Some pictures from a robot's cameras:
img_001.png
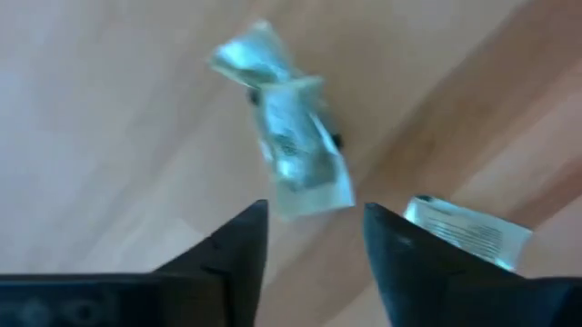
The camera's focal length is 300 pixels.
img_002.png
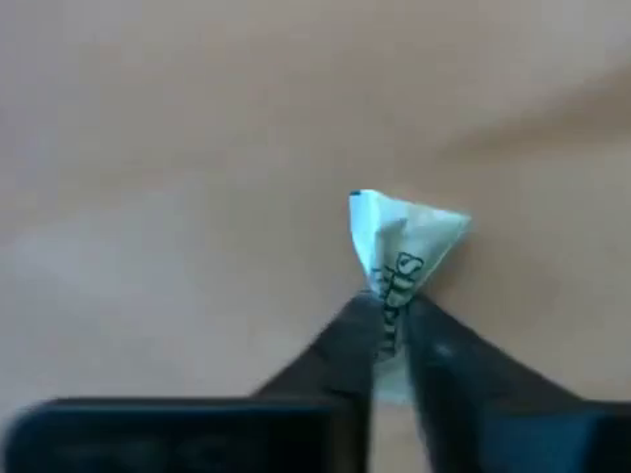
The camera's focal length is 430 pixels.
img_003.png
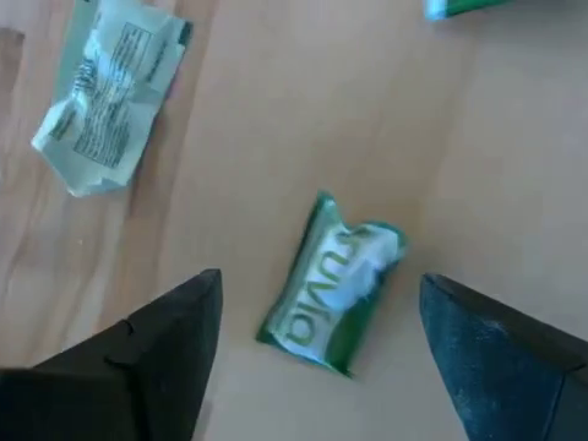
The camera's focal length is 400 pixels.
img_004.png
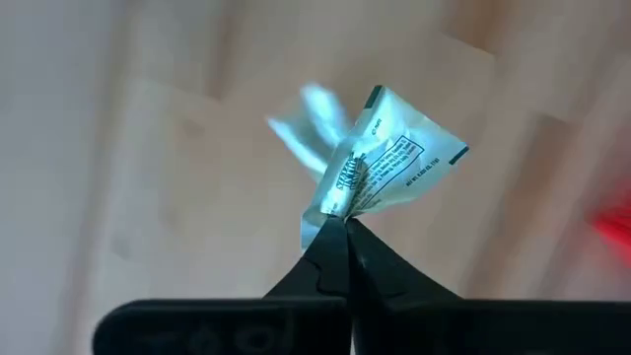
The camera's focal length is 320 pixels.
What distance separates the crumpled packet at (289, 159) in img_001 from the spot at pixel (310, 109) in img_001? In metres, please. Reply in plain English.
The distance separating the crumpled packet at (289, 159) in img_001 and the spot at pixel (310, 109) in img_001 is roughly 0.02 meters.

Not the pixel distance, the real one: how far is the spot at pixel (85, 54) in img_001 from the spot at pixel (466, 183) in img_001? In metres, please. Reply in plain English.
The spot at pixel (466, 183) in img_001 lies at a distance from the spot at pixel (85, 54) in img_001 of about 0.18 meters.

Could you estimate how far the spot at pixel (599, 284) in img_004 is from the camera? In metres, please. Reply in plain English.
The z-distance from the camera to the spot at pixel (599, 284) in img_004 is 0.24 meters.

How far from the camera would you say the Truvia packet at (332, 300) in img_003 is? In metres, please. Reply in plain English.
The distance between the camera and the Truvia packet at (332, 300) in img_003 comes out to 0.12 meters.

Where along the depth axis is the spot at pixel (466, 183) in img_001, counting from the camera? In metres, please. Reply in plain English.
From the look of it, the spot at pixel (466, 183) in img_001 is 0.14 meters from the camera.

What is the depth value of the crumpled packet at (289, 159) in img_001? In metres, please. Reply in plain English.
The crumpled packet at (289, 159) in img_001 sits 0.13 meters from the camera.

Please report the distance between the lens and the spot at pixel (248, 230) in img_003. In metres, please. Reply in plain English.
Measured from the camera, the spot at pixel (248, 230) in img_003 is 0.12 meters away.

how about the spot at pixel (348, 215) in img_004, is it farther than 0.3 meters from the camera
No.

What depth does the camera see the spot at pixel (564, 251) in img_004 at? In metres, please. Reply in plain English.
The camera sees the spot at pixel (564, 251) in img_004 at a depth of 0.22 meters.

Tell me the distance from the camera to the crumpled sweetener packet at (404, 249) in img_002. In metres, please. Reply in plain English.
From the look of it, the crumpled sweetener packet at (404, 249) in img_002 is 0.09 meters from the camera.

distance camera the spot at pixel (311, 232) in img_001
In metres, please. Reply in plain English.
The estimated depth of the spot at pixel (311, 232) in img_001 from the camera is 0.15 meters.

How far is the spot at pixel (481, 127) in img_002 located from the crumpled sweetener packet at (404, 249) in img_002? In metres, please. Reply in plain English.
The crumpled sweetener packet at (404, 249) in img_002 lies at a distance from the spot at pixel (481, 127) in img_002 of about 0.03 meters.

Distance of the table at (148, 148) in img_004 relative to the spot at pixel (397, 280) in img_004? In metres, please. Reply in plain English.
The Euclidean distance from the spot at pixel (397, 280) in img_004 to the table at (148, 148) in img_004 measures 0.14 meters.

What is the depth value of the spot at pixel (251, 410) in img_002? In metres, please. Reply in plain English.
The range from the camera to the spot at pixel (251, 410) in img_002 is 0.04 meters.

